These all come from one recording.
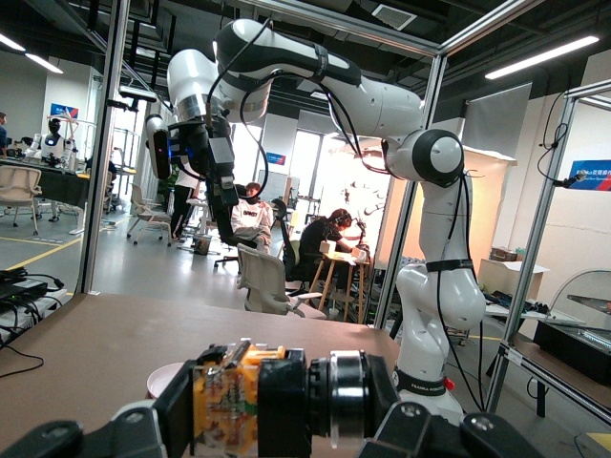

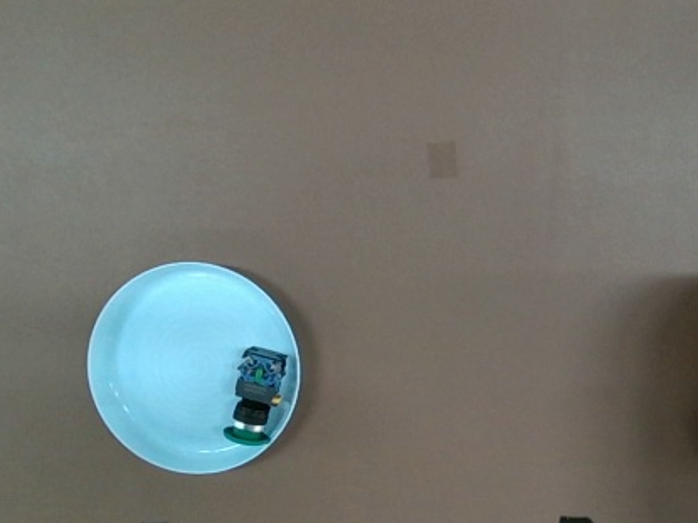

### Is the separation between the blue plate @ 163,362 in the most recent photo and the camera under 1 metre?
yes

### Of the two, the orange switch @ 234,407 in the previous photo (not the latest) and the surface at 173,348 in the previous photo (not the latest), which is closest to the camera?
Between the orange switch @ 234,407 in the previous photo (not the latest) and the surface at 173,348 in the previous photo (not the latest), the lens is nearest to the orange switch @ 234,407 in the previous photo (not the latest).

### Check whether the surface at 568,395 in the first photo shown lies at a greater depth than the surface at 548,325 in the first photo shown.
no

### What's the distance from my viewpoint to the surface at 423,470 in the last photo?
Relative to the camera, the surface at 423,470 in the last photo sits at a depth of 0.566 metres.

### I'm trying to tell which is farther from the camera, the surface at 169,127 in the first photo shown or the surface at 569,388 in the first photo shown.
Out of the surface at 169,127 in the first photo shown and the surface at 569,388 in the first photo shown, the one further from the camera is the surface at 569,388 in the first photo shown.

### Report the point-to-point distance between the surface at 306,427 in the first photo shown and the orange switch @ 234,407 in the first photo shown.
The estimated distance from the orange switch @ 234,407 in the first photo shown to the surface at 306,427 in the first photo shown is 0.026 metres.

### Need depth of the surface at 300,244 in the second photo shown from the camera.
The surface at 300,244 in the second photo shown sits 0.567 metres from the camera.

